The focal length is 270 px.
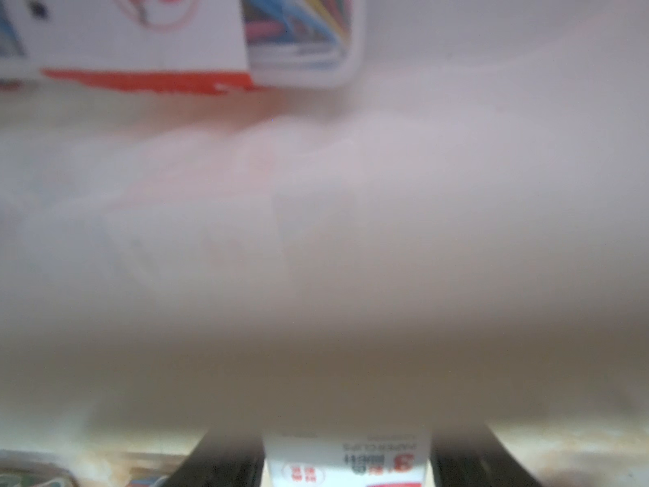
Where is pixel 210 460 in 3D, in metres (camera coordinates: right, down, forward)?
(-0.025, 0.045, 0.063)

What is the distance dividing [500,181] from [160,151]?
92 mm

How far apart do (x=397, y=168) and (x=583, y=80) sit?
0.048 metres

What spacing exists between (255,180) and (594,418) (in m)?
0.159

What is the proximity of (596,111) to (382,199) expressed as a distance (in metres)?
0.056

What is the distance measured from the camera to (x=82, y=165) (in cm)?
7.9

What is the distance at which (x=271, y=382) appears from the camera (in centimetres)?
11.0

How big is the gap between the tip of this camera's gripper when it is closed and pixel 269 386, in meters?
0.033

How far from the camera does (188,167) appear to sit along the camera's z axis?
0.077m

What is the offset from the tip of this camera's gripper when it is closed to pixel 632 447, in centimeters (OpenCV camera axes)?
(12.8, 3.5, 1.6)

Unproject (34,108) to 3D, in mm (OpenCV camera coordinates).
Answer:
(-72, -32, 73)

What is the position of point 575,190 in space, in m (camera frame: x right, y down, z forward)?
(0.070, -0.014, 0.071)

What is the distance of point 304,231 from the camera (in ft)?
0.271

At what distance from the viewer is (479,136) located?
0.067 meters

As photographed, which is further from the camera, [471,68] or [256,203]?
[256,203]

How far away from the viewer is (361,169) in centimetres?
7.3

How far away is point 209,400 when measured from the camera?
117 mm

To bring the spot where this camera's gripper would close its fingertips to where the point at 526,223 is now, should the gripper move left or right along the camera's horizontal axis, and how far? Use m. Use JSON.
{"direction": "right", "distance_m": 0.052}

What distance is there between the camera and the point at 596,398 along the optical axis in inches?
4.01

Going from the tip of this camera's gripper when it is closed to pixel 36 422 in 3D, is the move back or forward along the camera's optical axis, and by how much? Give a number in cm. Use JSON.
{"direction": "forward", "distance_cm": 3.4}

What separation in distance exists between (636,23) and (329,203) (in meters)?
0.081

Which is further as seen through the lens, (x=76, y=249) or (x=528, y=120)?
(x=76, y=249)

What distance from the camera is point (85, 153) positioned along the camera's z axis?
0.078 metres

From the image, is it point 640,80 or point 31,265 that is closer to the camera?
point 640,80

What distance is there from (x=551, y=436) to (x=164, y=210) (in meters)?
0.172
